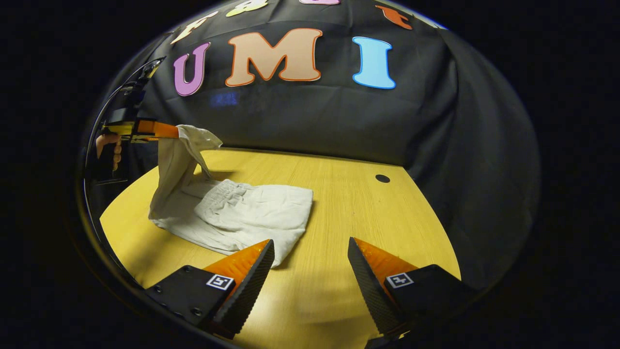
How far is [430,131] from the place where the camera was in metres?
0.47

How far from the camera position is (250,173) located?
0.51m

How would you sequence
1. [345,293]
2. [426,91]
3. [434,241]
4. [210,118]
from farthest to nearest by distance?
[210,118], [426,91], [434,241], [345,293]

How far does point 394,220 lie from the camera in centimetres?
33.9

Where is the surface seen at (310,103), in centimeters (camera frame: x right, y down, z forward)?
(-0.2, -31.5, 51.1)

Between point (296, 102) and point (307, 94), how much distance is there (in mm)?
53

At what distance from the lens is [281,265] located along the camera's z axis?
0.23 m

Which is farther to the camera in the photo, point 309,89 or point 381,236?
point 309,89

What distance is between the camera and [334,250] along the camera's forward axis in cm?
26.7

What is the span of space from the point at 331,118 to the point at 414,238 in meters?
0.51

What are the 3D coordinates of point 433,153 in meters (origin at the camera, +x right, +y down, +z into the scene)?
(0.539, -0.124, 0.519)

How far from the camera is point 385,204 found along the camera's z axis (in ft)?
1.30

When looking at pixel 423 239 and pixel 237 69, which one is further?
pixel 237 69

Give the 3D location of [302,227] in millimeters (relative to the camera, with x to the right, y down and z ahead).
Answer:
(-18, 114, 301)

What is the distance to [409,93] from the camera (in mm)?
407

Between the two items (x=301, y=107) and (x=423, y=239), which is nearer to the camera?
(x=423, y=239)

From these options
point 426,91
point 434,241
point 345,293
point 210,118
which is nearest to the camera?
point 345,293

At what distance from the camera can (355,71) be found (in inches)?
16.17

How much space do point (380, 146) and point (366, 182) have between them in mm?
203

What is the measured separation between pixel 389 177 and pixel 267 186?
432 millimetres

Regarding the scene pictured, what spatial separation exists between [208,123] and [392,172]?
859 millimetres

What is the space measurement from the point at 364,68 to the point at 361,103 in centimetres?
16.2

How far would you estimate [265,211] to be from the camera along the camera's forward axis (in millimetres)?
316
